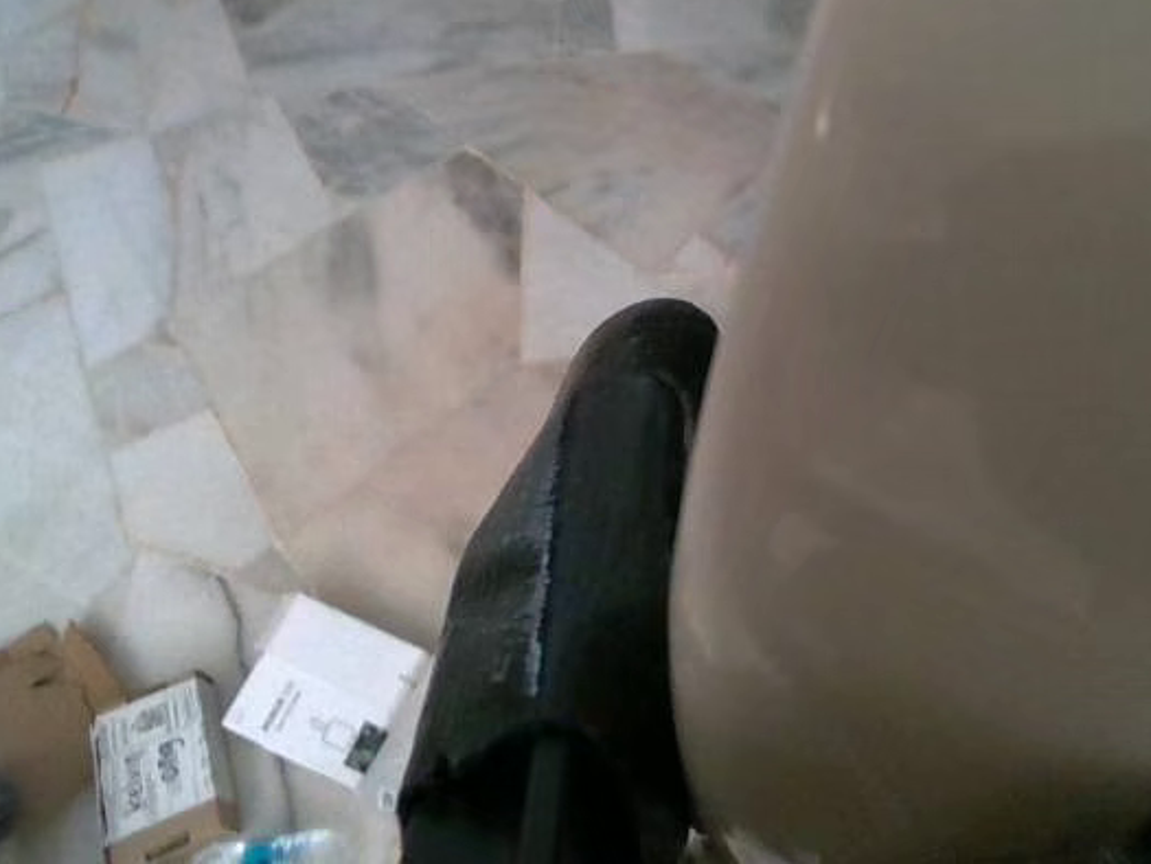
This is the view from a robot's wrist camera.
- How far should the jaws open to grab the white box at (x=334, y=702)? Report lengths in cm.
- The white box at (x=334, y=702): about 11.9 centimeters.
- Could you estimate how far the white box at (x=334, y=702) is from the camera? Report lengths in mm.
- The camera is 674 millimeters from the white box at (x=334, y=702).
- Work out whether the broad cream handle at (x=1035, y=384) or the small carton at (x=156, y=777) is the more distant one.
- The small carton is farther.
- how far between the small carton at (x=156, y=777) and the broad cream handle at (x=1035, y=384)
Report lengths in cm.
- That's roughly 77.0 centimeters.
